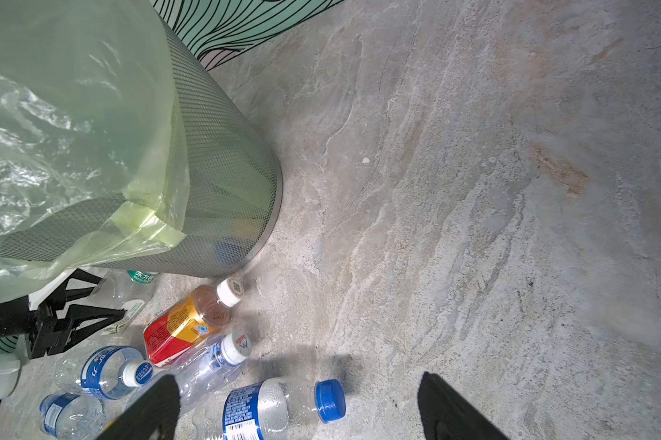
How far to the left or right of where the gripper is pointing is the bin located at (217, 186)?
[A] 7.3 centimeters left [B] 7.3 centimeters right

A

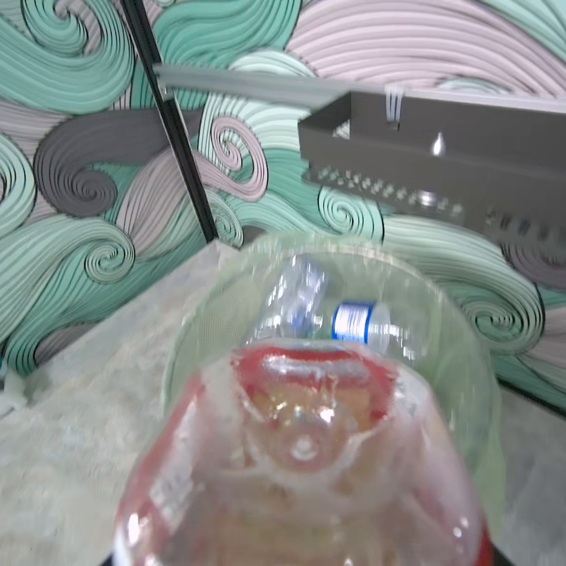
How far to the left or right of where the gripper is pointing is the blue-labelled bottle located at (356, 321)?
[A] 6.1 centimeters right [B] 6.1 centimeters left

A

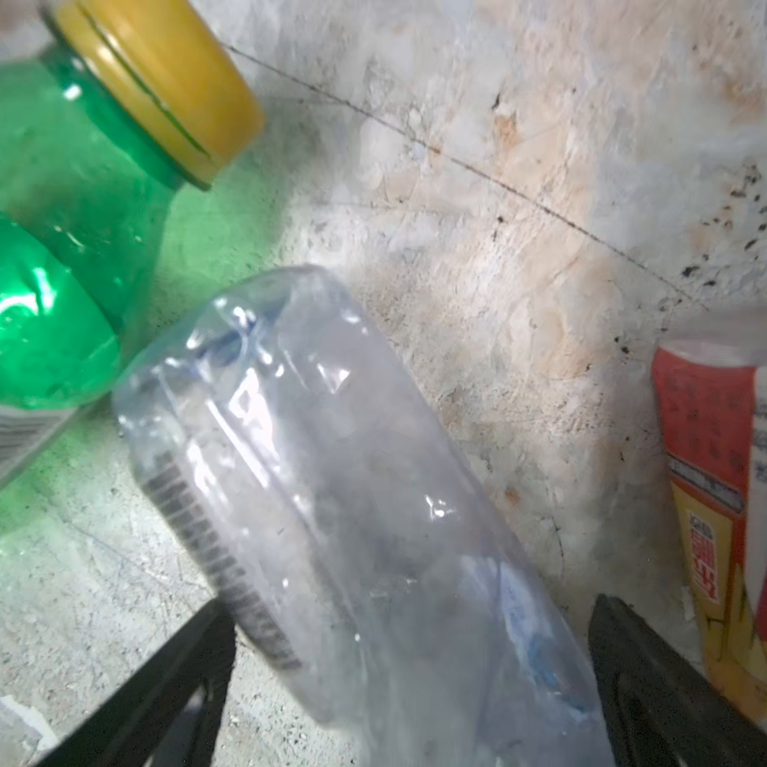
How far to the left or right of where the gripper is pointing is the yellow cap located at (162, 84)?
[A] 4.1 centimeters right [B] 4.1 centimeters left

B

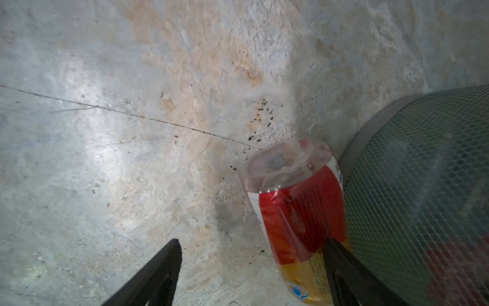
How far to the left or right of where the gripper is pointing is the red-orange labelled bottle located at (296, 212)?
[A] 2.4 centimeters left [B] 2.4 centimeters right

B

